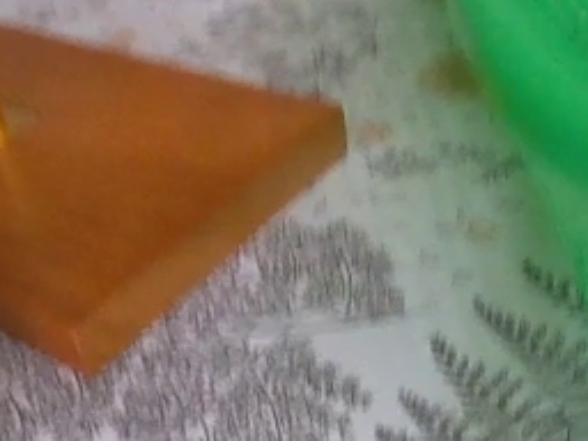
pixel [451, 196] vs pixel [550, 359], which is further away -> pixel [451, 196]
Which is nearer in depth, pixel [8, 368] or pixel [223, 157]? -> pixel [8, 368]
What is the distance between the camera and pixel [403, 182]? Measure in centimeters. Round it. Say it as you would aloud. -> twenty-eight centimetres
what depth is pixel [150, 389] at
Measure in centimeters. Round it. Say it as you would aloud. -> twenty-three centimetres
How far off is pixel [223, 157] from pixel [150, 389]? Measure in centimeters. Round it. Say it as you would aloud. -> eight centimetres
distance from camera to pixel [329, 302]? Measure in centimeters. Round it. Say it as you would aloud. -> twenty-four centimetres
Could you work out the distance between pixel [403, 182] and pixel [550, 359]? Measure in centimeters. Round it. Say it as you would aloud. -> nine centimetres
